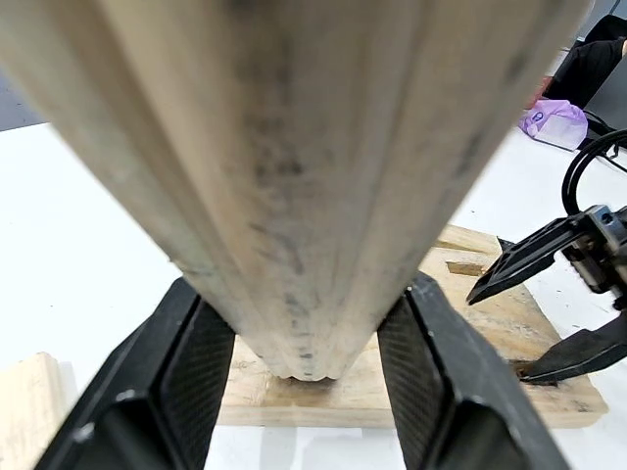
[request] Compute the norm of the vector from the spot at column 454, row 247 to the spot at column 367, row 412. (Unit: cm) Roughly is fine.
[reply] About 19 centimetres.
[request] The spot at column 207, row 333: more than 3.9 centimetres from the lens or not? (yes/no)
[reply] Yes.
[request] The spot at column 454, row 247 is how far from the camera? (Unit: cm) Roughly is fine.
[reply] About 29 centimetres.
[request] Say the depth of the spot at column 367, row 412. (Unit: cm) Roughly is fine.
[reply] About 15 centimetres.
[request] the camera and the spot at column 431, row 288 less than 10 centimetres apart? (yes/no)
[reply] Yes.
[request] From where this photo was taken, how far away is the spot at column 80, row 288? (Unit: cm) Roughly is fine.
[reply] About 18 centimetres.
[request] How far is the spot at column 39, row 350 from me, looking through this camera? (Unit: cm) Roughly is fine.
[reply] About 15 centimetres.
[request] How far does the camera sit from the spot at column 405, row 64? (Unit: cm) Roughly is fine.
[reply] About 3 centimetres.
